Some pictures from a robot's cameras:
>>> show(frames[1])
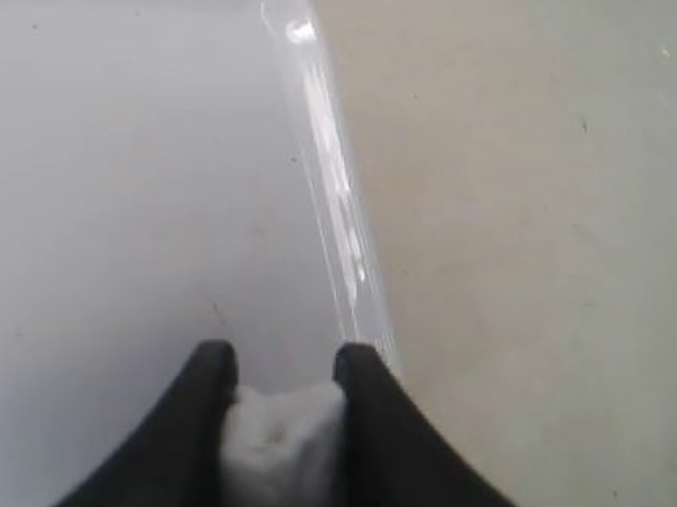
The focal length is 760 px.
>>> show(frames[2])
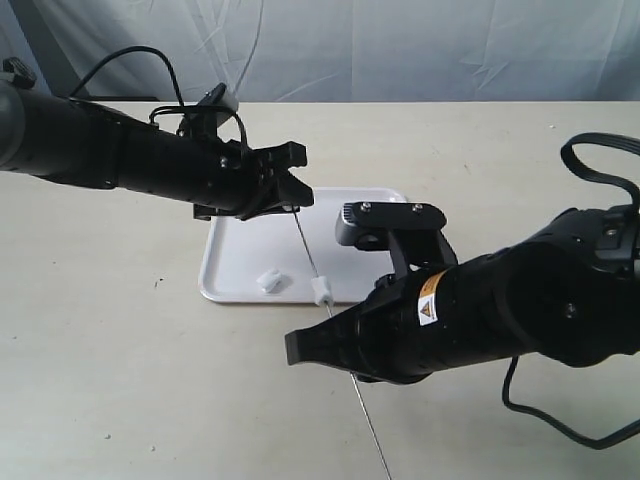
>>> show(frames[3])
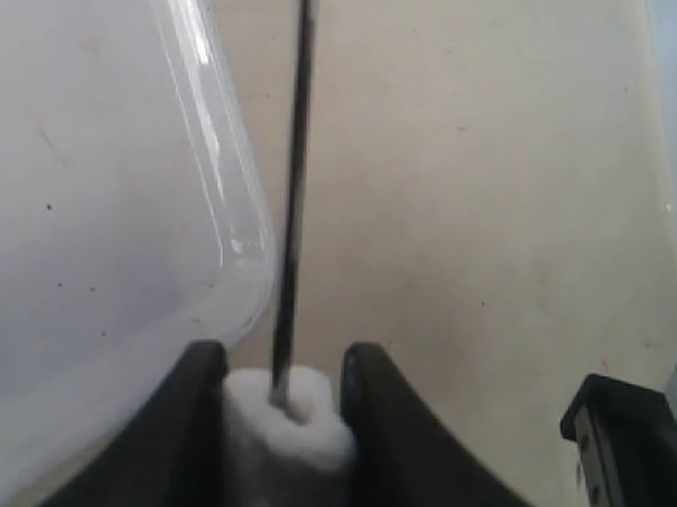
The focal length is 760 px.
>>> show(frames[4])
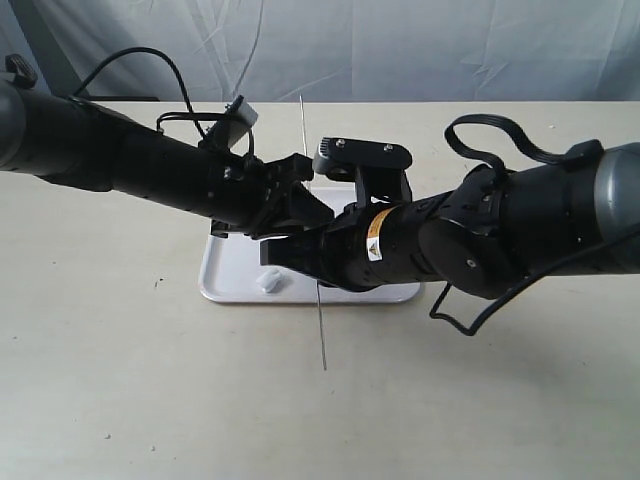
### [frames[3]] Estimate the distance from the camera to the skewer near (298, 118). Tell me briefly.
I'd say 0.298 metres.

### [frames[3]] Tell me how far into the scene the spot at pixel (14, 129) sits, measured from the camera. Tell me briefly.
Looks like 0.194 metres.

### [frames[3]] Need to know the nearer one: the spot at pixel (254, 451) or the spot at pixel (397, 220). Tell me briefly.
The closer one is the spot at pixel (254, 451).

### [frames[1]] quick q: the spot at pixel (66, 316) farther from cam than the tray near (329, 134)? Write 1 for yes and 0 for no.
0

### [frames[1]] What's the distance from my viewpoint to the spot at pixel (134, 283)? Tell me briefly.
Approximately 0.213 metres.

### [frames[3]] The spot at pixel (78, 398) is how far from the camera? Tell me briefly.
About 0.207 metres.

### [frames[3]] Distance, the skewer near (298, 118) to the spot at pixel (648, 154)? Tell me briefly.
It comes to 0.476 metres.

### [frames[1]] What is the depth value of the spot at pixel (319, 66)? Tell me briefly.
Around 0.276 metres.

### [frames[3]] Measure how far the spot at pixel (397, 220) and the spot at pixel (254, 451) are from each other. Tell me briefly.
Approximately 0.256 metres.

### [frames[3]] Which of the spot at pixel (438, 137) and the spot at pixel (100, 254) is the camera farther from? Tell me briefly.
The spot at pixel (438, 137), I'd say.

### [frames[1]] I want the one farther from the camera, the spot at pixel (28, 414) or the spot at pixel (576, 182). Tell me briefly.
the spot at pixel (576, 182)

